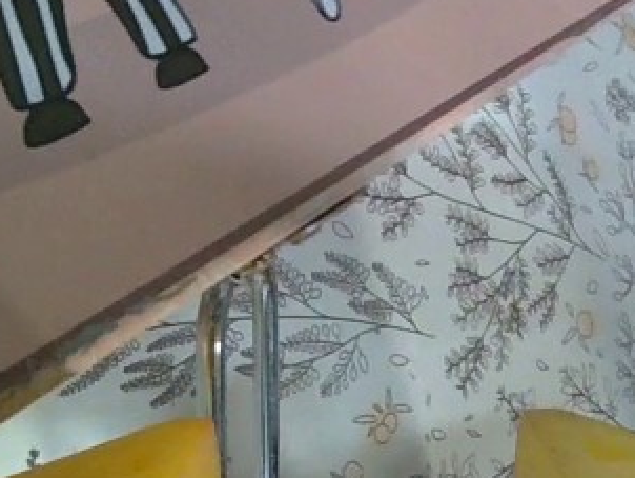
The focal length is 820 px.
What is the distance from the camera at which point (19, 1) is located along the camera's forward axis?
0.073 m

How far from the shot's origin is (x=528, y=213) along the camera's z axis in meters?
0.258

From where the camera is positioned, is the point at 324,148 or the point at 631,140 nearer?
the point at 324,148

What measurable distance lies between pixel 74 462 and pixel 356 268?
13.0 centimetres

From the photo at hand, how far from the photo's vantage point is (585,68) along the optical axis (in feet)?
0.956

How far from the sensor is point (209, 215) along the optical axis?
0.083 meters

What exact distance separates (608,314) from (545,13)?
17.7 cm

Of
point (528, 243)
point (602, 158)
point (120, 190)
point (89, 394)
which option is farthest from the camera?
point (602, 158)

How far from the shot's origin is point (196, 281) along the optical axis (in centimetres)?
8.2

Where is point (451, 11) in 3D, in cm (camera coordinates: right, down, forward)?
(1.9, -3.2, 11.1)

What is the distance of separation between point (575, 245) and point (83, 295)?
226mm

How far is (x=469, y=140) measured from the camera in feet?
0.801

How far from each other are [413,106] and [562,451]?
0.045m

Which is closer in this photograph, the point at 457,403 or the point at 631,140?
the point at 457,403

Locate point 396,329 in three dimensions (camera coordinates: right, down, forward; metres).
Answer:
(0.021, 0.023, 0.216)

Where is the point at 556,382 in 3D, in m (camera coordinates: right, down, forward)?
(0.074, 0.044, 0.256)

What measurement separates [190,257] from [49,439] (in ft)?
0.297

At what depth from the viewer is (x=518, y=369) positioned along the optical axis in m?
0.245

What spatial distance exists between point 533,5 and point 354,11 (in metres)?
0.038

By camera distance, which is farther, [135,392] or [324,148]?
[135,392]

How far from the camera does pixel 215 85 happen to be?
0.085m

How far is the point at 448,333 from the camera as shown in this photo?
228mm

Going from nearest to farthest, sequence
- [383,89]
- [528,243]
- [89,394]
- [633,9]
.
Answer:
[383,89], [89,394], [528,243], [633,9]
